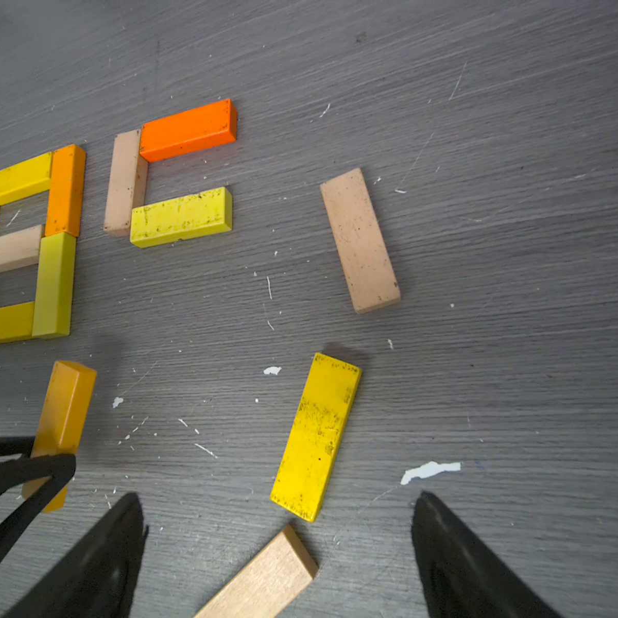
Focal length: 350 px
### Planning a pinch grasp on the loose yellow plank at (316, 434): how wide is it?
I'd put it at 31 mm.

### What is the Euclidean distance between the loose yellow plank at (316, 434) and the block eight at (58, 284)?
It's about 267 mm.

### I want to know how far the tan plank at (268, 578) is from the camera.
Approximately 211 mm.

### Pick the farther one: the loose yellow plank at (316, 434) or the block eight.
I'd go with the block eight.

